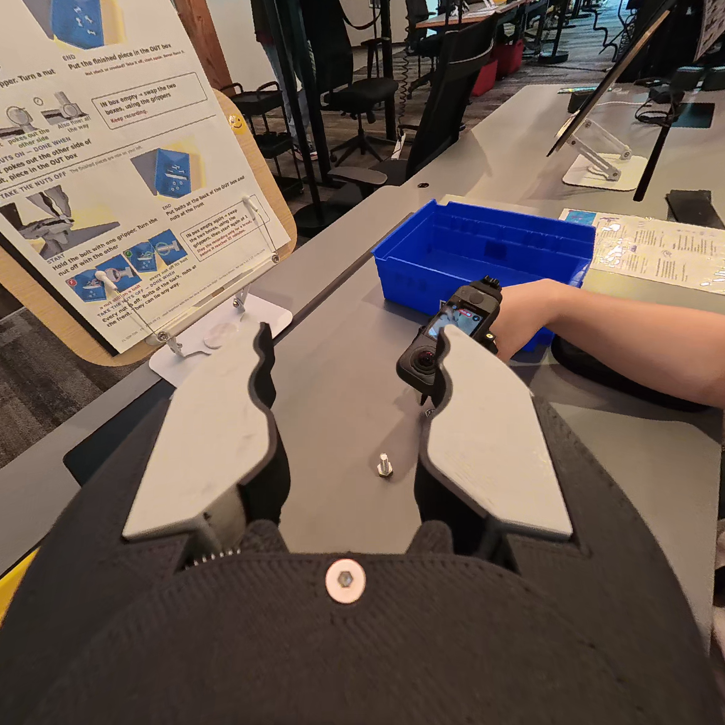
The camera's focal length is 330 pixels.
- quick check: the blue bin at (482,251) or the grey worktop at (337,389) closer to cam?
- The grey worktop is closest.
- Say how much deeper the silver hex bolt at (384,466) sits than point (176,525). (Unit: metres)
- About 0.341 m.
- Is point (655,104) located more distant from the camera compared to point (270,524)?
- yes
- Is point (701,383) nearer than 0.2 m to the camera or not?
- no
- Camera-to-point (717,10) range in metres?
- Depth: 1.801 m.
